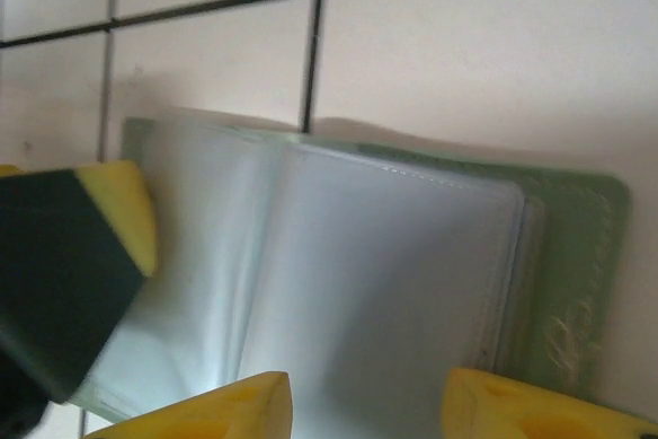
Operator question: how far should I jog the arm left/right and up/down to center on the green cover at [575, 247] in inches? Answer: 1.5in right, then 1.2in up
